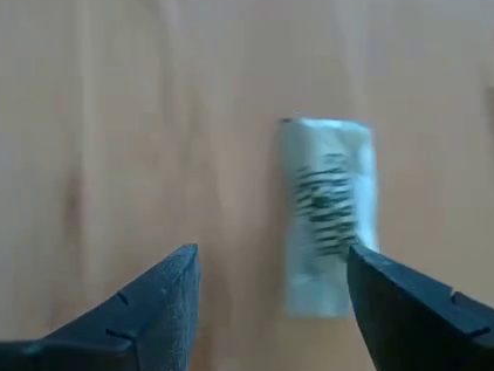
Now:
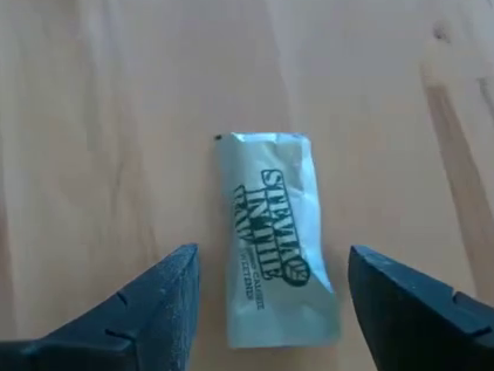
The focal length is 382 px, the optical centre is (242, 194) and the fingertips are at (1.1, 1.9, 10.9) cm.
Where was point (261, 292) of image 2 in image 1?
[317, 265]
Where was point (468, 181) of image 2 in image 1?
out of view
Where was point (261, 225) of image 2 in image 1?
[322, 204]
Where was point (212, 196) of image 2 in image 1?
[276, 173]
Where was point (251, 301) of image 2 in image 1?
[307, 273]
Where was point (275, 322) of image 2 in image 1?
[328, 295]
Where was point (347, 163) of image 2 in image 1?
[405, 153]
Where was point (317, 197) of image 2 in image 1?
[376, 182]
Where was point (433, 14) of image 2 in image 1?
out of view
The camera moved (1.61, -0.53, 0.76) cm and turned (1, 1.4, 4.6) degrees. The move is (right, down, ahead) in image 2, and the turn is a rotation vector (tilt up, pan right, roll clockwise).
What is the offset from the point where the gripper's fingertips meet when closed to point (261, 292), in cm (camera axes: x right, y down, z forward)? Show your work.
In image 1: (317, 265)
Lens distortion: small
With the camera's turn undone = (317, 265) rotated by (-1, -1.4, -4.6) degrees = (313, 266)
Shift in x = 313 - 261 = 52 px
Pixels from centre = 313 - 242 = 71 px
Depth = (focal length * move right - pixels from centre * move ahead) / shift = (382 * 1.61 - 71 * 0.76) / 52 = (615.02 - 53.96) / 52 = 561.06 / 52 = 10.8 cm
Right of the camera = (x - centre x) * depth / focal length = (261 - 242) * 10.8 / 382 = 0.5 cm
Down from the camera = (y - centre y) * depth / focal length = (292 - 194) * 10.8 / 382 = 2.8 cm
Offset = (right, down, depth) - fingertips = (0.5, 2.8, 10.8) - (1.1, 1.9, 10.9) = (-0.6, 0.9, -0.1) cm
Is that point where the fingertips would close? yes
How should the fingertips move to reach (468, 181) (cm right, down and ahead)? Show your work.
In image 1: out of view, so can't triangulate
Estimated depth: about 11.2 cm
Right of the camera = (x - centre x) * depth / focal length = (468 - 242) * 11.2 / 382 = 6.6 cm
Down from the camera = (y - centre y) * depth / focal length = (181 - 194) * 11.2 / 382 = -0.4 cm
Offset = (right, down, depth) - fingertips = (6.6, -0.4, 11.2) - (1.1, 1.9, 10.9) = (5.5, -2.3, 0.3) cm
Is that point where the fingertips would close? no
